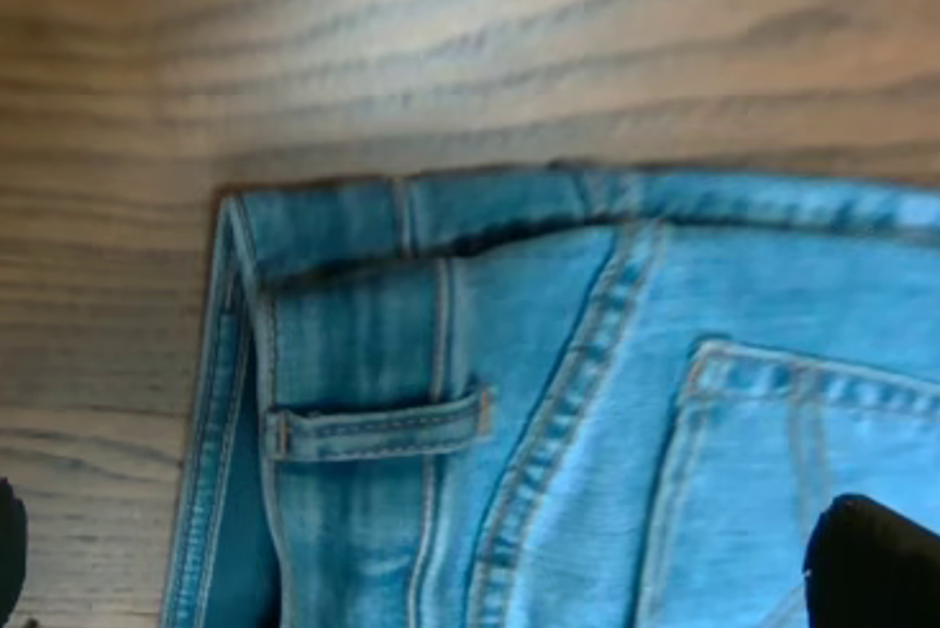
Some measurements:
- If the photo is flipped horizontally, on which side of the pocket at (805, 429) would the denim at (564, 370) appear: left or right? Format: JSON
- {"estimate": "right"}
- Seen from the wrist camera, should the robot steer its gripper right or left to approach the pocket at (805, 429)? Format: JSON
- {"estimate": "right"}
